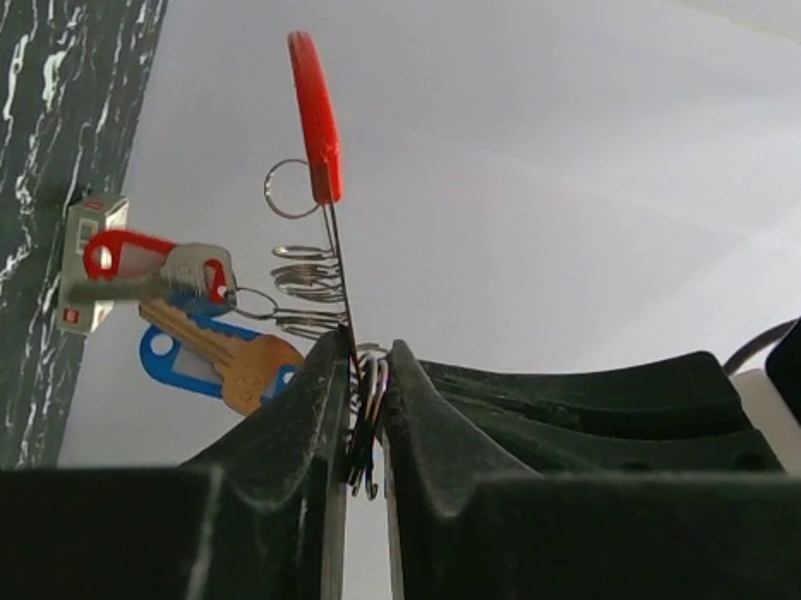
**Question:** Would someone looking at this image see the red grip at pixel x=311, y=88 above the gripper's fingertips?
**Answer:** yes

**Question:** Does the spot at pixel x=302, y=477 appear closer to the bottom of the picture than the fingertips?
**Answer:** yes

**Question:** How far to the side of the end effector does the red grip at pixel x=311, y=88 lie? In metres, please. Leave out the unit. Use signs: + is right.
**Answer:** -0.010

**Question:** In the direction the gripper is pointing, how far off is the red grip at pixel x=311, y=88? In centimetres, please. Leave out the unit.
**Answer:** 2.6

